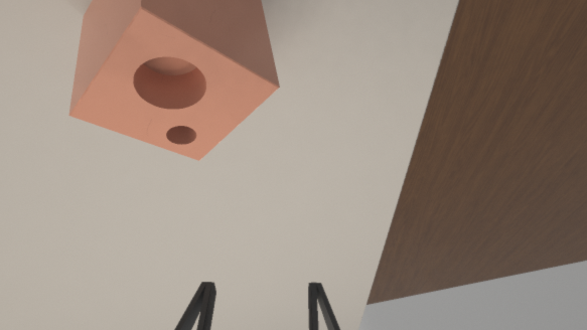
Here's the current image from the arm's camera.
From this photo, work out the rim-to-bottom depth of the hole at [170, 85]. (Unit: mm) 22
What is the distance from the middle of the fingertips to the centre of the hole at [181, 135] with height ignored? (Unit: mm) 34
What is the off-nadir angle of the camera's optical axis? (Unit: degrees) 56
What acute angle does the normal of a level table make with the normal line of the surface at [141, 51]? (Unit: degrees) 0
